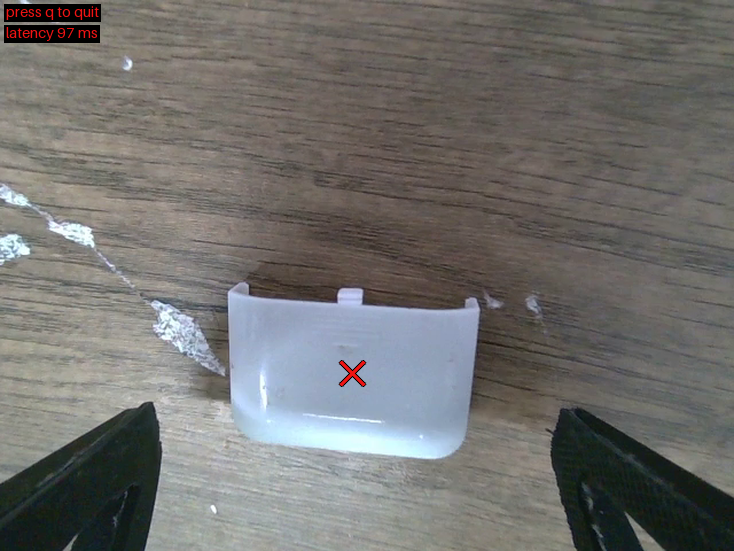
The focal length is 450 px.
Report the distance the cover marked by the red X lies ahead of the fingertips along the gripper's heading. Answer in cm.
Roughly 0.6 cm
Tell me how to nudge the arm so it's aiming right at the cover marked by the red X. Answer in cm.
Left 0.4 cm, up 1.2 cm
